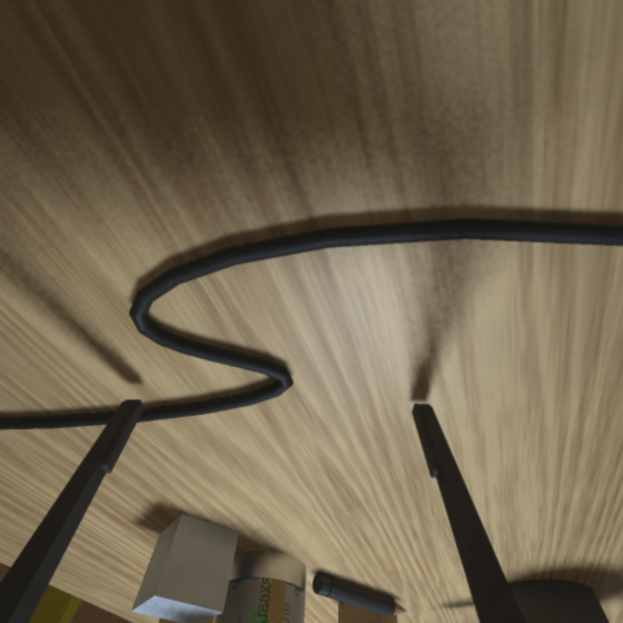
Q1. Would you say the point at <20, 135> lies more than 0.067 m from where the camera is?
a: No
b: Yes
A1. b

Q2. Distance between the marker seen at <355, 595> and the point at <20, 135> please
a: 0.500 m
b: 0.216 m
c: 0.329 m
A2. c

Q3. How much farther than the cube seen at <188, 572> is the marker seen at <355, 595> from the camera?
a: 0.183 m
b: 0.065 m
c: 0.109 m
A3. b

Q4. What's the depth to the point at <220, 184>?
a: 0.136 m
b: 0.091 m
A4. b

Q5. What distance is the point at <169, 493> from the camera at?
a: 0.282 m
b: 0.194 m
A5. b

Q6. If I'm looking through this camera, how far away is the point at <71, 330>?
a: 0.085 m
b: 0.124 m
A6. b

